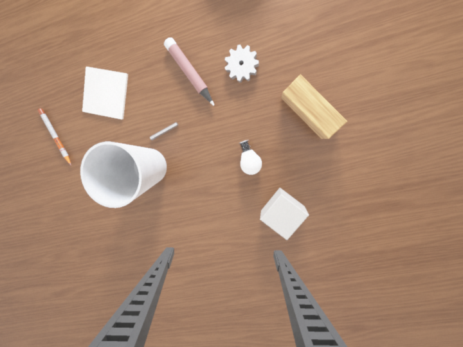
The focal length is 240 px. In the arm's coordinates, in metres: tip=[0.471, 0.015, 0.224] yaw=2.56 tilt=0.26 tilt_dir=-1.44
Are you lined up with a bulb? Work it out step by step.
Bulb: at (249, 159)
Spot straight below the gripper: (251, 183)
Offset right in the image: about -0.003 m
Offset up in the image: about 0.043 m
Image right, in the arm's axes = (cos(yaw), sin(yaw)) = (cos(2.56), sin(2.56)) = (-0.836, 0.549)
Image up, in the arm's axes = (-sin(yaw), cos(yaw)) = (-0.549, -0.836)
Move = offset right * image right + offset up * image up = -0.003 * (-0.836, 0.549) + 0.043 * (-0.549, -0.836) = (-0.021, -0.038) m
New position = tip + move = (0.471, 0.015) + (-0.021, -0.038) = (0.450, -0.023) m
Distance to move = sqrt((-0.021)^2 + (-0.038)^2) = 0.043 m
Lined up (within 0.02 m)? 0.043 >= 0.02, so no
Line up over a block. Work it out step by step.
Block: at (283, 214)
Spot straight below the gripper: (251, 183)
Offset right in the image: about 0.052 m
Offset up in the image: about -0.032 m
Image right, in the arm's axes = (cos(yaw), sin(yaw)) = (cos(2.56), sin(2.56)) = (-0.836, 0.549)
Image up, in the arm's axes = (-sin(yaw), cos(yaw)) = (-0.549, -0.836)
Move = offset right * image right + offset up * image up = 0.052 * (-0.836, 0.549) + (-0.032) * (-0.549, -0.836) = (-0.026, 0.055) m
New position = tip + move = (0.471, 0.015) + (-0.026, 0.055) = (0.445, 0.070) m
Distance to move = sqrt((-0.026)^2 + 0.055^2) = 0.061 m
Lined up to begin with (within 0.02 m)? 0.061 >= 0.02, so no
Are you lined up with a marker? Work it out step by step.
Marker: at (188, 69)
Spot straight below the gripper: (251, 183)
Offset right in the image: about -0.107 m
Offset up in the image: about 0.177 m
Image right, in the arm's axes = (cos(yaw), sin(yaw)) = (cos(2.56), sin(2.56)) = (-0.836, 0.549)
Image up, in the arm's axes = (-sin(yaw), cos(yaw)) = (-0.549, -0.836)
Move = offset right * image right + offset up * image up = -0.107 * (-0.836, 0.549) + 0.177 * (-0.549, -0.836) = (-0.008, -0.207) m
New position = tip + move = (0.471, 0.015) + (-0.008, -0.207) = (0.463, -0.192) m
Distance to move = sqrt((-0.008)^2 + (-0.207)^2) = 0.207 m
Lined up (within 0.02 m)? 0.207 >= 0.02, so no
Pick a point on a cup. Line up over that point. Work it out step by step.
Cup: at (120, 172)
Spot straight below the gripper: (251, 183)
Offset right in the image: about -0.211 m
Offset up in the image: about 0.012 m
Image right, in the arm's axes = (cos(yaw), sin(yaw)) = (cos(2.56), sin(2.56)) = (-0.836, 0.549)
Image up, in the arm's axes = (-sin(yaw), cos(yaw)) = (-0.549, -0.836)
Move = offset right * image right + offset up * image up = -0.211 * (-0.836, 0.549) + 0.012 * (-0.549, -0.836) = (0.170, -0.126) m
New position = tip + move = (0.471, 0.015) + (0.170, -0.126) = (0.641, -0.111) m
Distance to move = sqrt(0.170^2 + (-0.126)^2) = 0.212 m
Lined up to begin with (within 0.02 m)? 0.212 >= 0.02, so no
